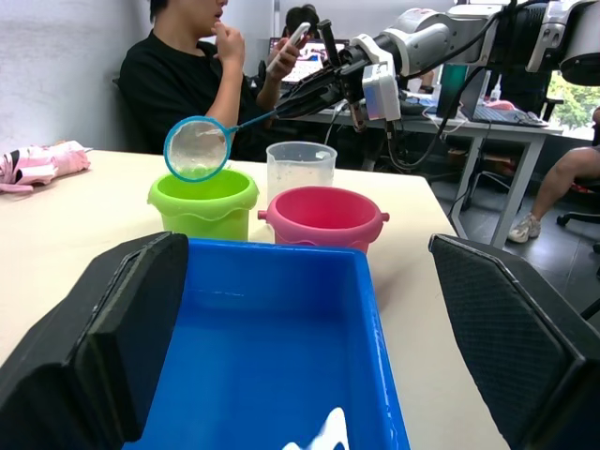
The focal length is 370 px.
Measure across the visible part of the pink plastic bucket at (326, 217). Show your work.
Physical size ≈ 12.4 cm
Opposite edges: (260, 211), (382, 222)
Size in the image = √((382 - 260)² + (222 - 211)²) = 122 px
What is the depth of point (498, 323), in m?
0.07
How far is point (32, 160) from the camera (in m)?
0.60
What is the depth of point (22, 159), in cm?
58.9
